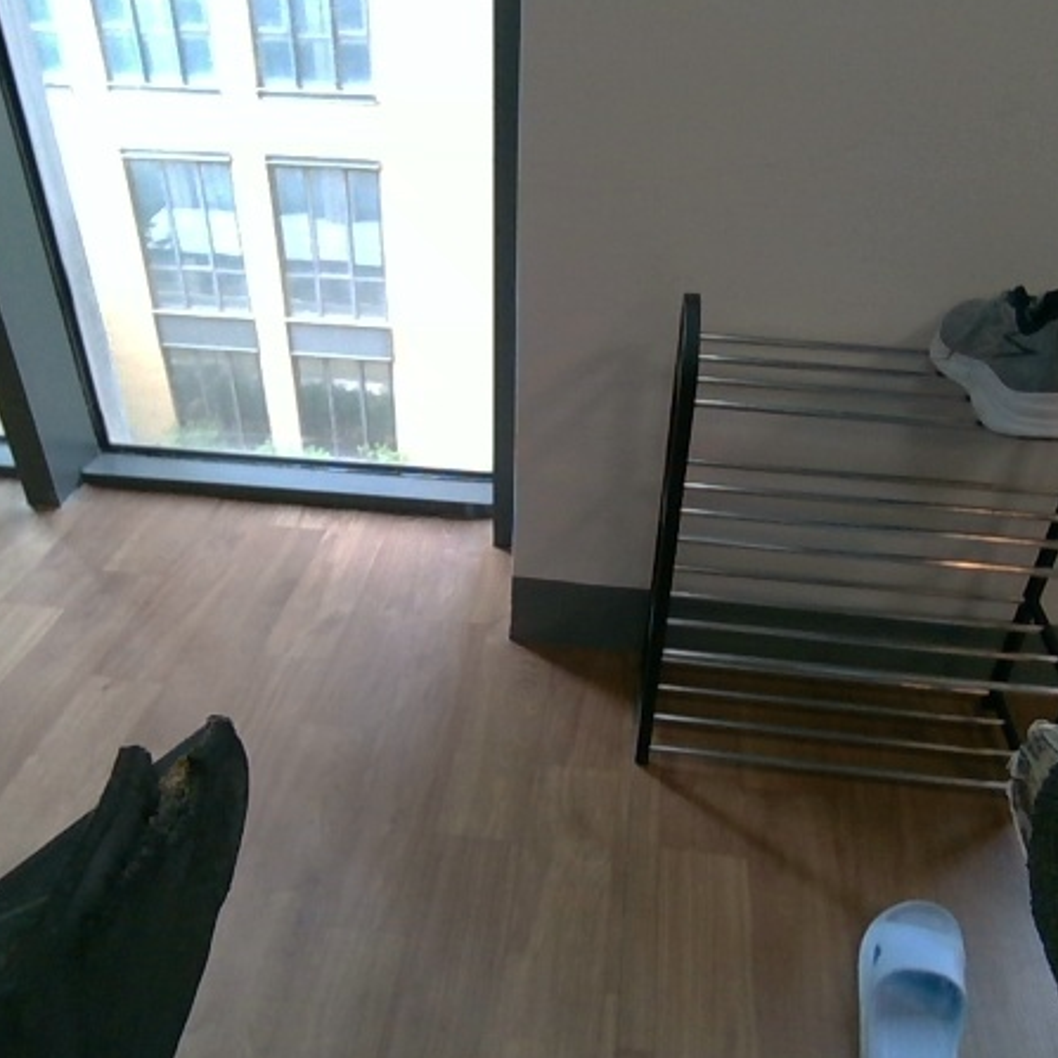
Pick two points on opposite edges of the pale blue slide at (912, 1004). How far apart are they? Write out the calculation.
Actual size ≈ 8.3 cm
Edges: (860, 1004), (964, 1004)
Apparent size = 964 − 860 = 104 px
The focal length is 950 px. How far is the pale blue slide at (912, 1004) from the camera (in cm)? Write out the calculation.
Depth = focal length × actual size ÷ apparent size = 950 × 8.3 ÷ 104 = 75.8 cm
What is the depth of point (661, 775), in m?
1.03
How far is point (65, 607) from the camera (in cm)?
131.2
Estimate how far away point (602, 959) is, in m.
0.85
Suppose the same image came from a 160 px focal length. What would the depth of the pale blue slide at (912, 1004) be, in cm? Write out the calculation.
Depth = focal length × actual size ÷ apparent size = 160 × 8.3 ÷ 104 = 12.8 cm
